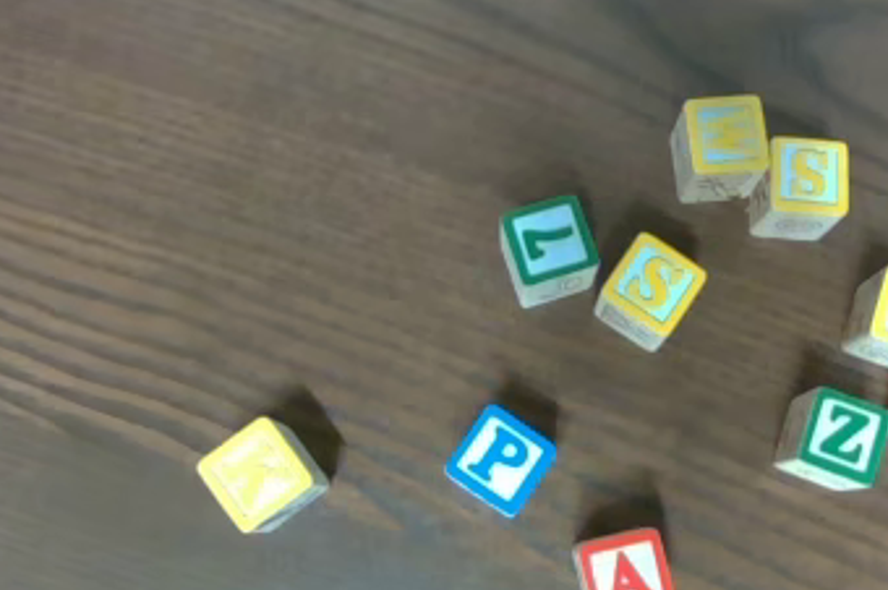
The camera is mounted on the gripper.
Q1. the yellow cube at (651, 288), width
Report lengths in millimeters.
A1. ~31 millimeters

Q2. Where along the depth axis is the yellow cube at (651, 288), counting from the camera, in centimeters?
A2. ~31.4 centimeters

